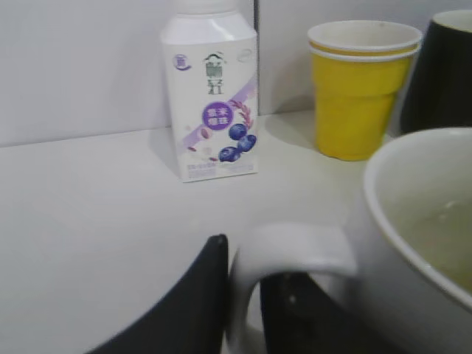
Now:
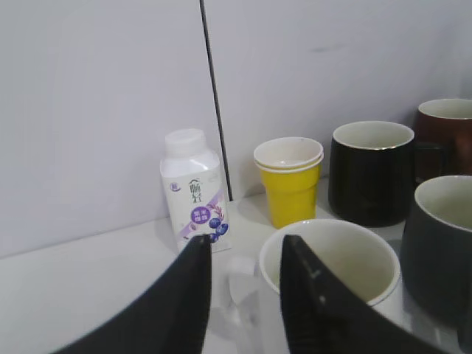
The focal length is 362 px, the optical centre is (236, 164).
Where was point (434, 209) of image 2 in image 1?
out of view
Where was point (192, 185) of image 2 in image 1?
[209, 63]
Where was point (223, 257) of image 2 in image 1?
[242, 183]
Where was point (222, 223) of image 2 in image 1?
[248, 134]
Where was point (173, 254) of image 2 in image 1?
[172, 175]
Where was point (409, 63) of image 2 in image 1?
out of view
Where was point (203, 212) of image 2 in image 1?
[223, 111]
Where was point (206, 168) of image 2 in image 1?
[234, 38]
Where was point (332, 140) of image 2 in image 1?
[431, 27]
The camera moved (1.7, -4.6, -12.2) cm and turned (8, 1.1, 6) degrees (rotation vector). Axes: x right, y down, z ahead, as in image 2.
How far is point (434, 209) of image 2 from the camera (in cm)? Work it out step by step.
Match in image 1: out of view, so can't triangulate
Depth by eye ≈ 29.5 cm
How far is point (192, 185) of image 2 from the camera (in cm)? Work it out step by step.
Match in image 1: (209, 63)
Lens distortion: small
With the camera's turn undone = (209, 63) rotated by (-8, -1.1, -6) degrees = (195, 119)
Disparity in y = 119 - 185 = -66 px
Pixels from centre = 119 - 164 = -45 px
Depth = (focal length · move down - pixels from centre · move ahead) / disparity = (362 · (-4.6) - (-45) · (-12.2)) / (-66) = (-1665.2 - 549) / (-66) = -2214.2 / (-66) = 33.5 cm
